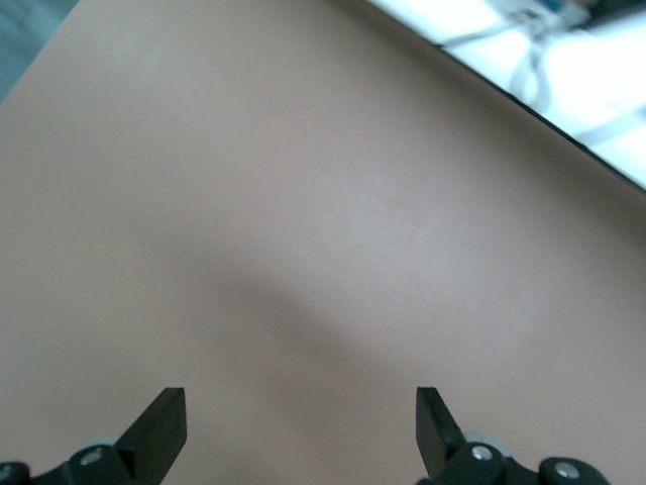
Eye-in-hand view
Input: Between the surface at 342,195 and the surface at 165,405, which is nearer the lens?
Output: The surface at 165,405
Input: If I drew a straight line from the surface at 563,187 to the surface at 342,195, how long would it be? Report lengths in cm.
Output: 28.2 centimetres
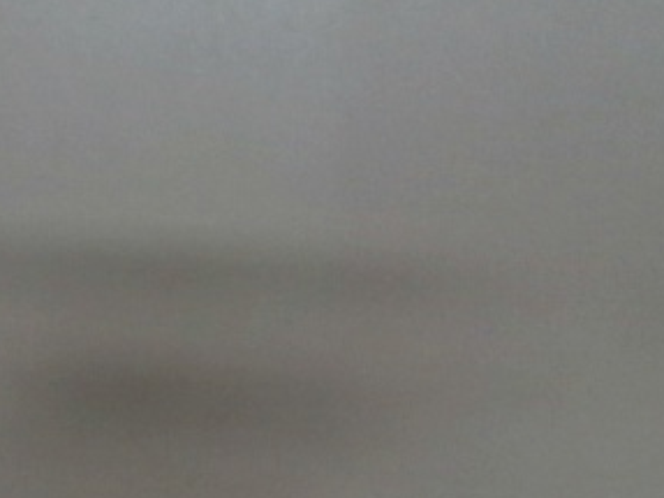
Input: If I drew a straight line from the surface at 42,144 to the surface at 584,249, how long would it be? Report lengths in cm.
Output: 34.0 centimetres
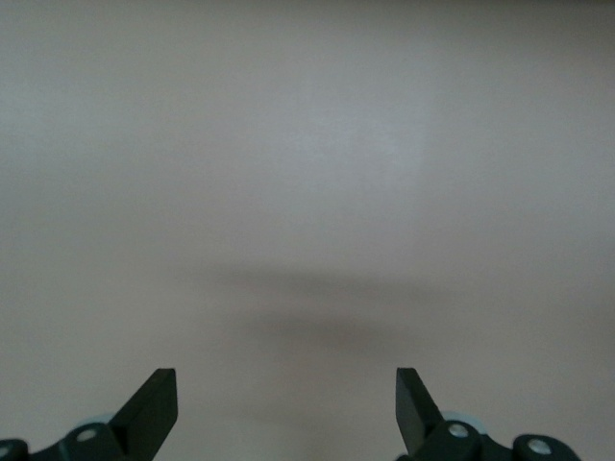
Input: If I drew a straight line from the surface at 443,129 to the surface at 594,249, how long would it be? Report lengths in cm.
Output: 28.1 centimetres
